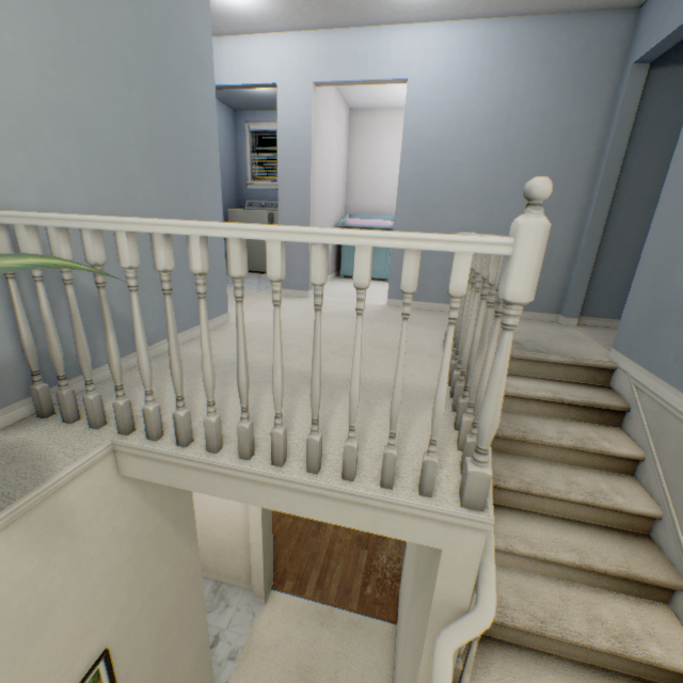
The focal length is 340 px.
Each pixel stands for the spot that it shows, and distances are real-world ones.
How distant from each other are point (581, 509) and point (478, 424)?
1.51 meters

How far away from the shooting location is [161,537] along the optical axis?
1.68 m

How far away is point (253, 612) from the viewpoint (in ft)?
10.6

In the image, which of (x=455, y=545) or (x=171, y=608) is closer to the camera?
(x=455, y=545)

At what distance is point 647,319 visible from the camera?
6.93 feet

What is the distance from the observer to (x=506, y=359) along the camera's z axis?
92 cm

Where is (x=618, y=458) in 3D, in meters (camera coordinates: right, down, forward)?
(1.66, 0.70, 2.05)

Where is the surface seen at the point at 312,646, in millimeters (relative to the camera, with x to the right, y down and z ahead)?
(-257, 2664, 2986)

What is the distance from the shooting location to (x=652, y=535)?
6.08ft

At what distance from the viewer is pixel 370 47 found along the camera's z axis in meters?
3.09

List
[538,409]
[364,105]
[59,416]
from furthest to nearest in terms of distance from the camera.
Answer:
[364,105]
[538,409]
[59,416]

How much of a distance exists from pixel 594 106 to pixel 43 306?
159 inches

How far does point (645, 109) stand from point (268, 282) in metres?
4.22

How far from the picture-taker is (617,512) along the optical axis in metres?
1.89

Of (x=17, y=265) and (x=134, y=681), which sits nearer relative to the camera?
(x=17, y=265)

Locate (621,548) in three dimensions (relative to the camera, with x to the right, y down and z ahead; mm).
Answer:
(1468, 1082, 1790)

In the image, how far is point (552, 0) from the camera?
8.48 ft

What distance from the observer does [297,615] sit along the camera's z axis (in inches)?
127

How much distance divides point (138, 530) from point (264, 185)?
5.62 metres

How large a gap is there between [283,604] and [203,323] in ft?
11.1

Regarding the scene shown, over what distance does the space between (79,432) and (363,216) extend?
501 cm

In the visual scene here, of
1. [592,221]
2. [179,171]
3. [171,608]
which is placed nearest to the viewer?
[171,608]

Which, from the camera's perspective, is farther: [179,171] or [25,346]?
[179,171]
